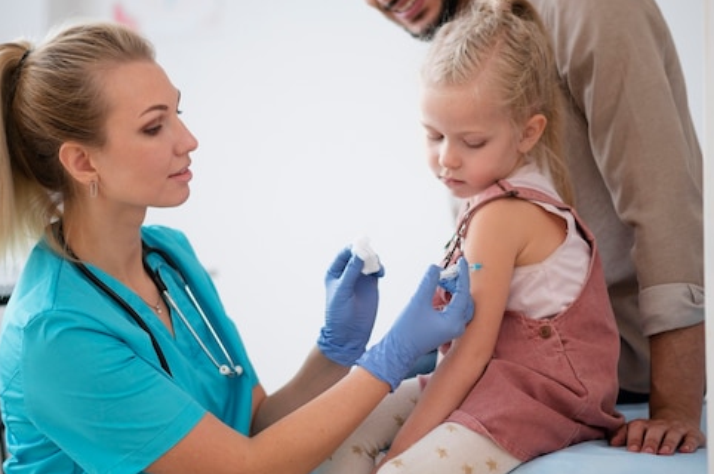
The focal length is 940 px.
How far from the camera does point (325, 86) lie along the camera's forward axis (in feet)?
9.60

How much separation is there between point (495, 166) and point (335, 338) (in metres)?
0.36

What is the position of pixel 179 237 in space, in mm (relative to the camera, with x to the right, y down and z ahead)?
(-311, 1, 1650)

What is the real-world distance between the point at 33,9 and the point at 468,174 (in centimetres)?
244

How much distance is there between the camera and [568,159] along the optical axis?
5.03 feet

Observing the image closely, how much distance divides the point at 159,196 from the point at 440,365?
0.47 m

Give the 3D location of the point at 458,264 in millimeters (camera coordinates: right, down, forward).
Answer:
(131, 35, 1210)

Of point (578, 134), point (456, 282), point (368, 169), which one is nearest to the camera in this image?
point (456, 282)

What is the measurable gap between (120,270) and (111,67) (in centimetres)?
30

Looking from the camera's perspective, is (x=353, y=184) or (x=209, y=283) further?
(x=353, y=184)

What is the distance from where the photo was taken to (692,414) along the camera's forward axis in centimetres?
132

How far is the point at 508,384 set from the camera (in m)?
1.22

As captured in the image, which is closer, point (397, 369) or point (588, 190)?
point (397, 369)

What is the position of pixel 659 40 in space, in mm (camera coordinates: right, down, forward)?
(495, -321, 1531)

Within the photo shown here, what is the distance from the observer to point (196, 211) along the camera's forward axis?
10.7 ft

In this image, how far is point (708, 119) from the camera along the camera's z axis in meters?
0.81

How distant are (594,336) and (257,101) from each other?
79.4 inches

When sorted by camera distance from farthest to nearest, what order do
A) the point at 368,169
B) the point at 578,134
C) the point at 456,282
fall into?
the point at 368,169 > the point at 578,134 > the point at 456,282

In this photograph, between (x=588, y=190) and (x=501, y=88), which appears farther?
(x=588, y=190)

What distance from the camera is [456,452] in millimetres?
1152

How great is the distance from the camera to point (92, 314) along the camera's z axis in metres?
1.24

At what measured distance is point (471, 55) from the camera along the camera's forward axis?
130 centimetres

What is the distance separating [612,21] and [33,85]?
2.86 ft
